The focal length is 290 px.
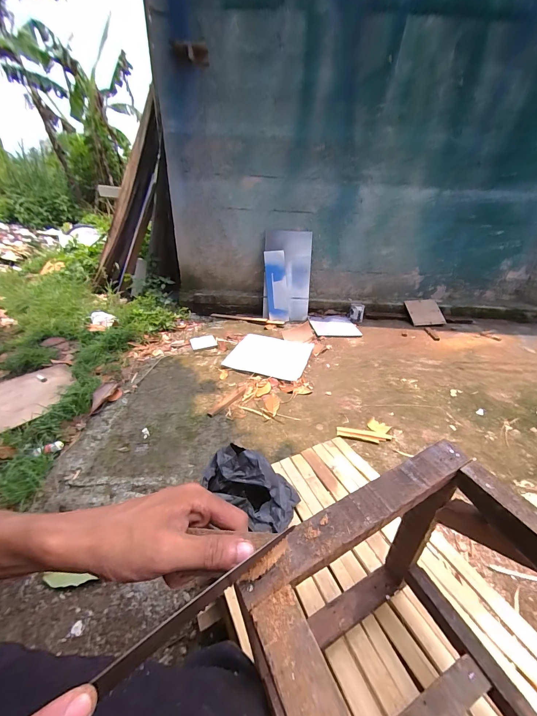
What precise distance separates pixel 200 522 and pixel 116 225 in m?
2.742

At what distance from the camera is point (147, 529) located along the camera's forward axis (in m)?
0.185

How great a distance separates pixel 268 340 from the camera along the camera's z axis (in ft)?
6.121

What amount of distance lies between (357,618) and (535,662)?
0.760 ft

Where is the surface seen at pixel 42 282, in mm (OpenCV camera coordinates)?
(-1784, -597, 2285)

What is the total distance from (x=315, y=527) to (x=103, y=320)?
6.632 ft

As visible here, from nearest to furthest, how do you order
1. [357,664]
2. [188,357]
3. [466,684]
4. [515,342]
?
[466,684]
[357,664]
[188,357]
[515,342]

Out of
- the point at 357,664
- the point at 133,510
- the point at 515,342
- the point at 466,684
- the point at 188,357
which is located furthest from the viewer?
the point at 515,342

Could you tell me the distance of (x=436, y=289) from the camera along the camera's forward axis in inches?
90.92

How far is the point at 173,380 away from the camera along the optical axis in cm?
151.2

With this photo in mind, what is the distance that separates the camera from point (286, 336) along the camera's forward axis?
1917 millimetres

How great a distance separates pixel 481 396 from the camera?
4.734ft

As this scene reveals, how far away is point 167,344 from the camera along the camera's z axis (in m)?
1.814

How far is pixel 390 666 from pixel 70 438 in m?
1.196

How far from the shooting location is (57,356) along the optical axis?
5.468ft

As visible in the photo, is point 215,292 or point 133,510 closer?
point 133,510

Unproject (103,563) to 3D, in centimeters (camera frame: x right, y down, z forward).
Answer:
(-10.1, 12.6, 17.8)

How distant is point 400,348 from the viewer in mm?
1836

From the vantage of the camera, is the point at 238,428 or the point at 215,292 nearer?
the point at 238,428

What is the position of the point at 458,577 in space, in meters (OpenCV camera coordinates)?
(0.301, 0.346, 0.459)

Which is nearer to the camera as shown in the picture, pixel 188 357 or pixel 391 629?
pixel 391 629

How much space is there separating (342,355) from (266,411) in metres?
0.680

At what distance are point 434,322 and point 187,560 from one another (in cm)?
239.9
